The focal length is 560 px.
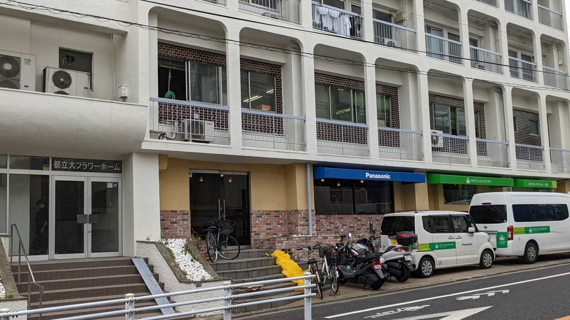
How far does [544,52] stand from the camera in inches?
1136

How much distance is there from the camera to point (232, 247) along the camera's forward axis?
15.7 m

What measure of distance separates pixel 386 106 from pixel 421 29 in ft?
10.7

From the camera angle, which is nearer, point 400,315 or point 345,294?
point 400,315

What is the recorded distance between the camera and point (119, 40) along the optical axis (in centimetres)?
1602

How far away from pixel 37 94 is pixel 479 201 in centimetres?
1390

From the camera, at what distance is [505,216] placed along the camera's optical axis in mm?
18127

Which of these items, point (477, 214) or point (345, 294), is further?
point (477, 214)

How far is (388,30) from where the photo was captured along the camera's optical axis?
70.8 feet

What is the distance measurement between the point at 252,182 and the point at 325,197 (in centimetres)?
293

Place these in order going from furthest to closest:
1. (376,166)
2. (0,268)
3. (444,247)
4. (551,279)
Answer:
(376,166), (444,247), (551,279), (0,268)

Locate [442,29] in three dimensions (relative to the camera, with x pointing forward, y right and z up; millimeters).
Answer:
(24263, 6850, 5669)

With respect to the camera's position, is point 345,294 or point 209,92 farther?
point 209,92

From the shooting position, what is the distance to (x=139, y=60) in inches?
590

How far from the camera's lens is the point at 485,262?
58.0ft

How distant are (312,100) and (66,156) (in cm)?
762

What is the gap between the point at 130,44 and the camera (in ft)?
50.6

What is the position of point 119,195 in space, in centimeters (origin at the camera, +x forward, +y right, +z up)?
(1538, -447, -96)

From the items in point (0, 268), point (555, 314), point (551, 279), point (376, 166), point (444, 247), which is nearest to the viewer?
point (555, 314)

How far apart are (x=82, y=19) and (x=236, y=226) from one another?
7363 mm

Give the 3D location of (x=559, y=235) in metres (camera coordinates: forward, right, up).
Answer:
(19.32, 9.62, -2.64)

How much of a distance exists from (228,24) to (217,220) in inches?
226

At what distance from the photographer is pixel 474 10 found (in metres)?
23.9
